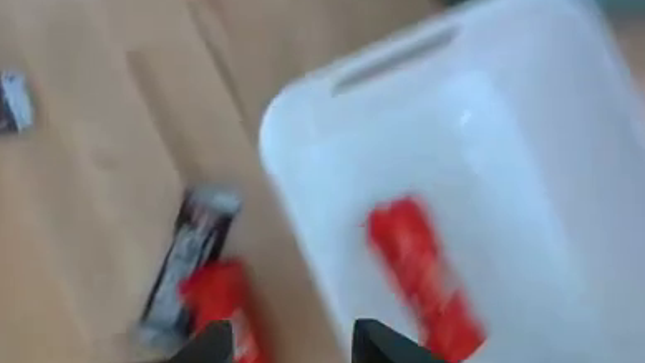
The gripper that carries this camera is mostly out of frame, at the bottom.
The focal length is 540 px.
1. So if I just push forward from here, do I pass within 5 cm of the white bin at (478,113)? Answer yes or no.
no
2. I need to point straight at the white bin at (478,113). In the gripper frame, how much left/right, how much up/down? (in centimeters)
right: 10.5 cm, up: 2.7 cm
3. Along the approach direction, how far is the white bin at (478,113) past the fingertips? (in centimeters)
19.0 cm
